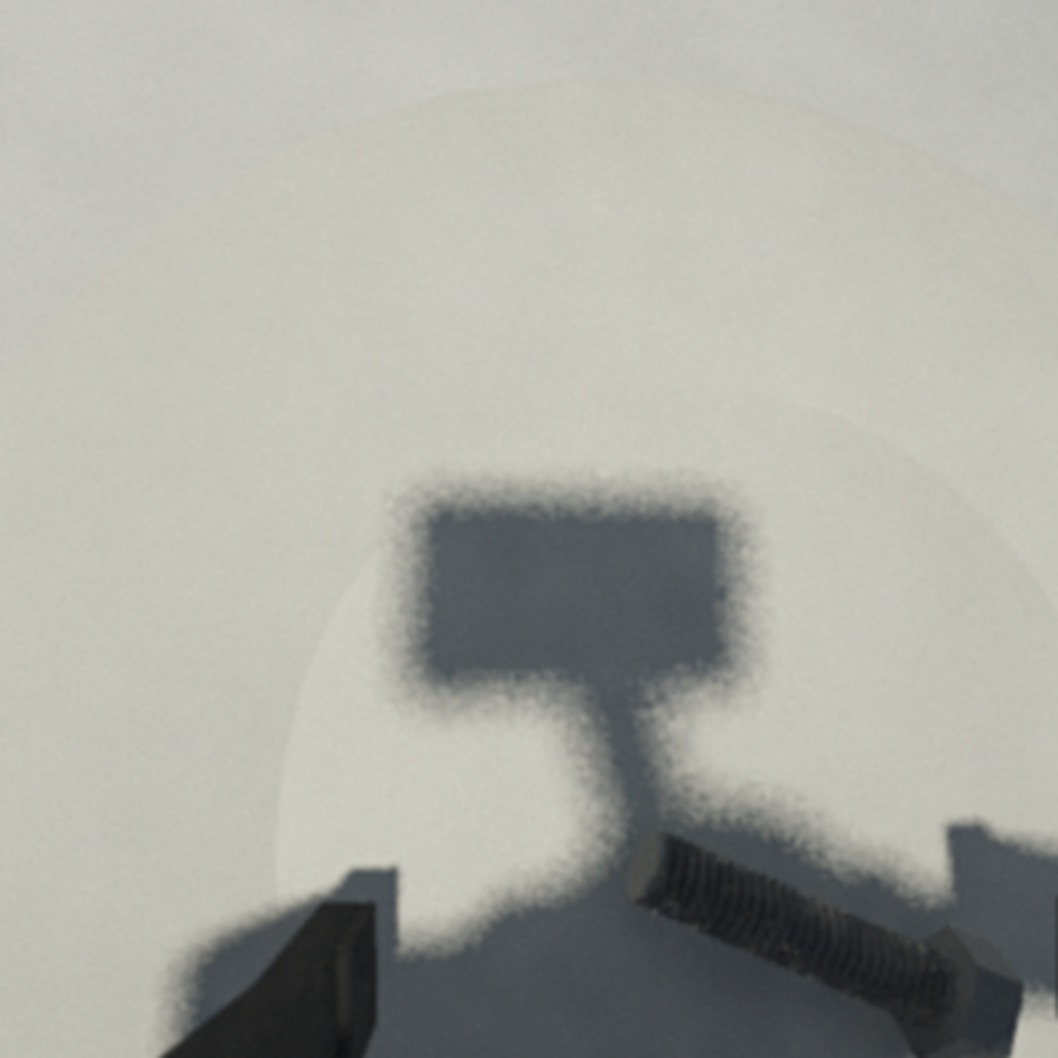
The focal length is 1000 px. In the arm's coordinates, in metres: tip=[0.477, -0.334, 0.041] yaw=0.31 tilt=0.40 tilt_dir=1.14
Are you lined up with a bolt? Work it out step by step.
Bolt: at (845, 952)
Going straight down, the gripper lands at: (644, 933)
Gap right in the picture: about 0.027 m
Gap up in the picture: about -0.002 m
Picture right, in the arm's axes = (cos(yaw), sin(yaw)) = (cos(0.31), sin(0.31)) = (0.952, 0.305)
Picture up, in the arm's axes = (-sin(yaw), cos(yaw)) = (-0.305, 0.952)
Move = gap right * picture right + gap up * picture up = 0.027 * (0.952, 0.305) + (-0.002) * (-0.305, 0.952) = (0.026, 0.006) m
Target = tip + move = (0.477, -0.334) + (0.026, 0.006) = (0.503, -0.328) m
Distance to move = sqrt(0.026^2 + 0.006^2) = 0.027 m
Lined up (within 0.02 m)? 0.027 >= 0.02, so no
